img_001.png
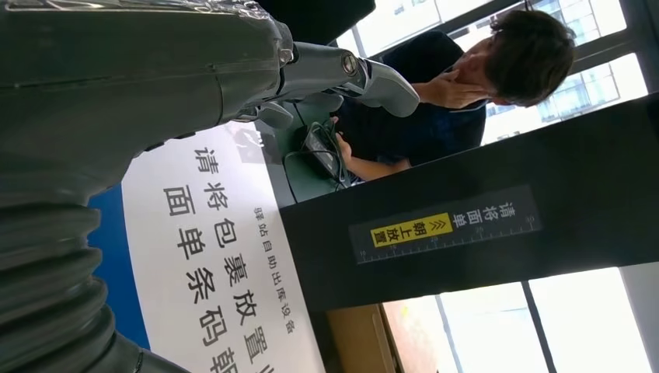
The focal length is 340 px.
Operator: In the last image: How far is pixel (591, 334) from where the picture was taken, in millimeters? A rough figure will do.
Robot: The depth is 2405 mm.
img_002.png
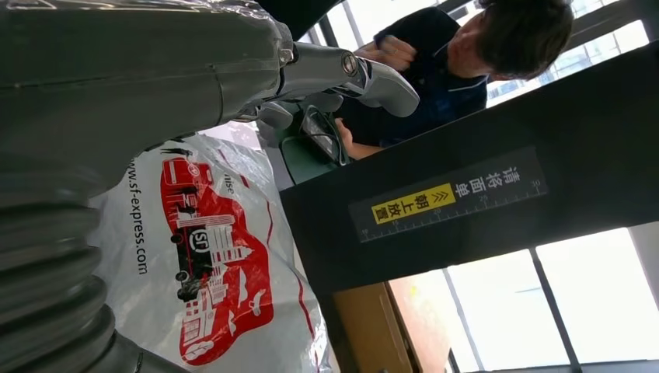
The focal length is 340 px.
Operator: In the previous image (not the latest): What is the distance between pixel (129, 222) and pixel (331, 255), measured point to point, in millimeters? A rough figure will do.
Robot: It's about 234 mm.
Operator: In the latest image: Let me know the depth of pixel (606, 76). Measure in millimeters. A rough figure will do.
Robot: I'd estimate 280 mm.
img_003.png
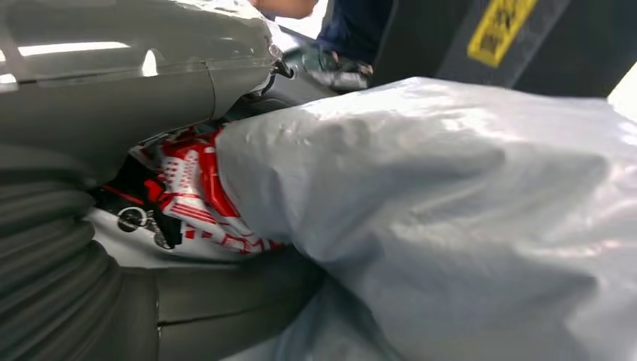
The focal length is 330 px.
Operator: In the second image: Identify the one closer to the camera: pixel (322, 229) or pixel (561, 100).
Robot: The closer one is pixel (561, 100).
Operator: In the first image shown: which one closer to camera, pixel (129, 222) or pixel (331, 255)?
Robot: Pixel (129, 222) is the nearer one.
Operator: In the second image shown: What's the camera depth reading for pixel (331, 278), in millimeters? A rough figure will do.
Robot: It's roughly 419 mm from the lens.
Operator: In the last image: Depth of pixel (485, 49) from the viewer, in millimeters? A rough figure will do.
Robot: Its depth is about 199 mm.
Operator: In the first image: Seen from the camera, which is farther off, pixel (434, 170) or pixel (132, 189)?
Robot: That would be pixel (434, 170).
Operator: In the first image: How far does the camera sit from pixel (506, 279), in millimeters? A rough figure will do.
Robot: Close to 342 mm.
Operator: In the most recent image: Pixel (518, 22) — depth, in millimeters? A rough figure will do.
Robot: Approximately 185 mm.
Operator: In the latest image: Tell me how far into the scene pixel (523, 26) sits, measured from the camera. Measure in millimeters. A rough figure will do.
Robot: Pixel (523, 26) sits about 185 mm away.
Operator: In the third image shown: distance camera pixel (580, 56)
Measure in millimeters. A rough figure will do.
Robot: About 181 mm from the camera.
